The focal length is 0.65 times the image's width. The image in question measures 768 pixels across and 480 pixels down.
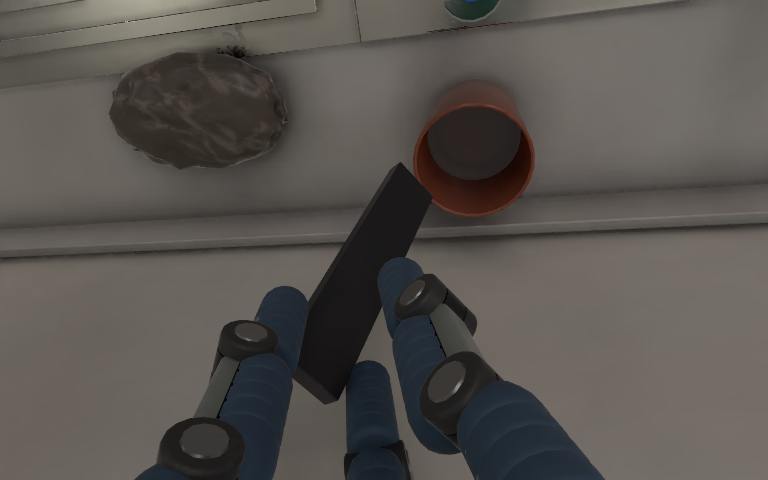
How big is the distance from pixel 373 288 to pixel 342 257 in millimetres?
18

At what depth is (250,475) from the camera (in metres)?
0.094

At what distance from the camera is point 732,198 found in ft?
1.281

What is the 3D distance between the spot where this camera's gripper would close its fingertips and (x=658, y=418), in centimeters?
16.6

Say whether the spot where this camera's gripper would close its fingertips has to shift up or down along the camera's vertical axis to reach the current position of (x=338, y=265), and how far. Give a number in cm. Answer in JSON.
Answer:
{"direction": "up", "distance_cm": 2.2}

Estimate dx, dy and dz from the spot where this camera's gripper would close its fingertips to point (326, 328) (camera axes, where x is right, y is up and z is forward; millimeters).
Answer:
(-10, 1, 14)

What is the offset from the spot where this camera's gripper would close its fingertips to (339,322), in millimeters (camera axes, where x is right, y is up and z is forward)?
(-6, 3, 19)

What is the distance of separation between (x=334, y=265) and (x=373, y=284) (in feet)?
0.058

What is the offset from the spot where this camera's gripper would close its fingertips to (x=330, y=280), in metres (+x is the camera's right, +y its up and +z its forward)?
(-0.010, 0.017, 0.024)

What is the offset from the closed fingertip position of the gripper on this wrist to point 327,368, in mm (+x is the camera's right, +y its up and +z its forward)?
(-9, -11, 7)

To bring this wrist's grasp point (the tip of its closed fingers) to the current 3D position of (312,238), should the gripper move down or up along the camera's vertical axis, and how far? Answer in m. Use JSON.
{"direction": "up", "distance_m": 0.033}

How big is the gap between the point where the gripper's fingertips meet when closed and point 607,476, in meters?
0.137

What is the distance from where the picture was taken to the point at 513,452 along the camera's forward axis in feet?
0.229

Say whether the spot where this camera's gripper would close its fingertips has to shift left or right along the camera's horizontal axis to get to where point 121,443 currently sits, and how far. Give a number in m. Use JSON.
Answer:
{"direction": "left", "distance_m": 0.130}

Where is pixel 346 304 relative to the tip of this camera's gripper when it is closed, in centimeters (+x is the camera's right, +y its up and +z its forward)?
(-0.4, 0.8, 2.4)

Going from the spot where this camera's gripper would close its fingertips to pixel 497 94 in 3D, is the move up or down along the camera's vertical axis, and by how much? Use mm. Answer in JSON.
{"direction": "up", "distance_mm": 135}

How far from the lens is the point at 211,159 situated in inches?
16.75

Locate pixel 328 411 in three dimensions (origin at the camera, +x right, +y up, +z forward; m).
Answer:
(-0.030, -0.092, 0.271)

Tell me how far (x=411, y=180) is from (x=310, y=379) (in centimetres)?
11.8

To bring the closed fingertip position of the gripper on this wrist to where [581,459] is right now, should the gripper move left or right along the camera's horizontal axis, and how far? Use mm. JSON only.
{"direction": "right", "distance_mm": 37}
